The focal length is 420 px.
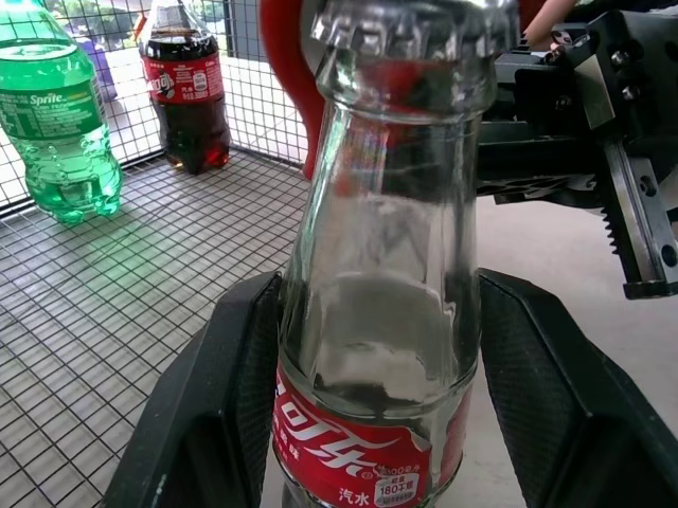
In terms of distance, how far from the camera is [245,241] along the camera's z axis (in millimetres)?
295

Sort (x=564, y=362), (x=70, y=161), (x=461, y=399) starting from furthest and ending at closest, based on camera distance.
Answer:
(x=70, y=161)
(x=461, y=399)
(x=564, y=362)

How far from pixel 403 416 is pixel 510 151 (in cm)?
7.6

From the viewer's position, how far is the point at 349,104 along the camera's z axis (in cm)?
7.3

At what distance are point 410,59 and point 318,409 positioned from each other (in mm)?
70

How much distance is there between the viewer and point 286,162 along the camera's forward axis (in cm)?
39.1

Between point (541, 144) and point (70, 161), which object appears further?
point (70, 161)

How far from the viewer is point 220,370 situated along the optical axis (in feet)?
0.21

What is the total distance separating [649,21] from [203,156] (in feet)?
1.06

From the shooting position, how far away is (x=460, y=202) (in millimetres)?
82

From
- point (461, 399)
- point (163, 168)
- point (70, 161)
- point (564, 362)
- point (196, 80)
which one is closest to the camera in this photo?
point (564, 362)

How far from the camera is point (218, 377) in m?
0.06

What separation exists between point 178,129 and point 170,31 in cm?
7.3

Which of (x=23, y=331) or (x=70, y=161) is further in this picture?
(x=70, y=161)

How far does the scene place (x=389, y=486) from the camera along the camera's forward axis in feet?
0.32

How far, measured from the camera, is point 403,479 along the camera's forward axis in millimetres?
95

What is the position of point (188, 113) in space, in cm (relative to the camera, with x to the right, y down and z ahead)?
(-11.9, -11.3, 33.4)

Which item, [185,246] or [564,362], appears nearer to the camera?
[564,362]

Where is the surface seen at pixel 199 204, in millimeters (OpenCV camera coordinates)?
(-110, -40, 334)

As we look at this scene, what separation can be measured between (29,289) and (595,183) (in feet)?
0.97

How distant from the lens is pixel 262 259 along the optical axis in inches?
11.03

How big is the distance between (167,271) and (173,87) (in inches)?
5.81

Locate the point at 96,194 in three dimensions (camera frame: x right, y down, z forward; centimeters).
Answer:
(-16.9, -4.3, 29.2)
